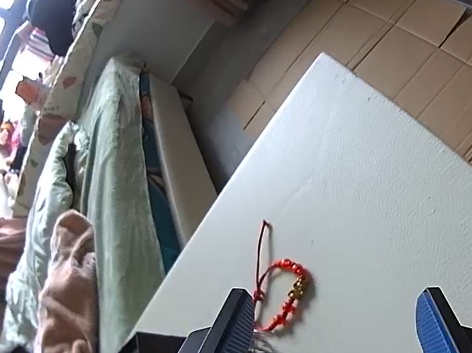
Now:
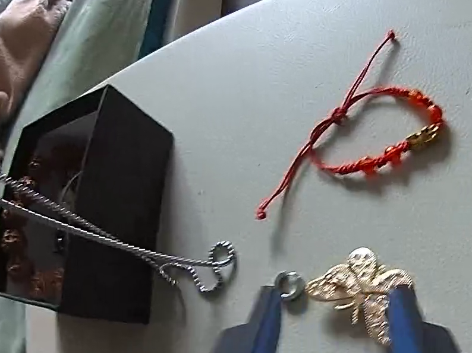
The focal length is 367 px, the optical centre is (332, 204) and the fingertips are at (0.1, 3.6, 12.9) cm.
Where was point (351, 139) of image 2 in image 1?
[269, 306]
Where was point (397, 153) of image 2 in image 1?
[290, 305]
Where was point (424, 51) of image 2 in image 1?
[283, 223]
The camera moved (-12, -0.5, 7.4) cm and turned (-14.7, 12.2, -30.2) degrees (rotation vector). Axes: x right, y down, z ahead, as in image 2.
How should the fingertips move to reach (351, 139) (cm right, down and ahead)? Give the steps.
Match in image 1: (269, 306)
Lens distortion: small
With the camera's turn undone = (269, 306) rotated by (14.7, -12.2, 30.2) degrees = (169, 149)
Parallax in x = 169 - 351 = -182 px
Pixels from centre = 169 - 332 = -163 px
Depth = (focal length × move right - pixels from centre × move ahead) / parallax = (367 × (-12) - (-163) × 7.4) / (-182) = (-4404 - (-1206.2)) / (-182) = -3197.8 / (-182) = 17.6 cm
Right of the camera = (x - centre x) × depth / focal length = (351 - 332) × 17.6 / 367 = 0.9 cm
Down from the camera = (y - centre y) × depth / focal length = (139 - 204) × 17.6 / 367 = -3.1 cm
Offset = (right, down, depth) - fingertips = (0.9, -3.1, 17.6) - (0.1, 3.6, 12.9) = (0.8, -6.7, 4.7) cm
Is that point where the fingertips would close? no
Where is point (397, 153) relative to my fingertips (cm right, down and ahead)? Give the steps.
Match in image 1: (290, 305)
Lens distortion: small
With the camera's turn undone = (290, 305) rotated by (14.7, -12.2, 30.2) degrees = (190, 159)
Parallax in x = 190 - 397 = -207 px
Pixels from centre = 190 - 332 = -142 px
Depth = (focal length × move right - pixels from centre × move ahead) / parallax = (367 × (-12) - (-142) × 7.4) / (-207) = (-4404 - (-1050.8)) / (-207) = -3353.2 / (-207) = 16.2 cm
Right of the camera = (x - centre x) × depth / focal length = (397 - 332) × 16.2 / 367 = 2.9 cm
Down from the camera = (y - centre y) × depth / focal length = (153 - 204) × 16.2 / 367 = -2.3 cm
Offset = (right, down, depth) - fingertips = (2.9, -2.3, 16.2) - (0.1, 3.6, 12.9) = (2.8, -5.9, 3.3) cm
Is that point where the fingertips would close? no
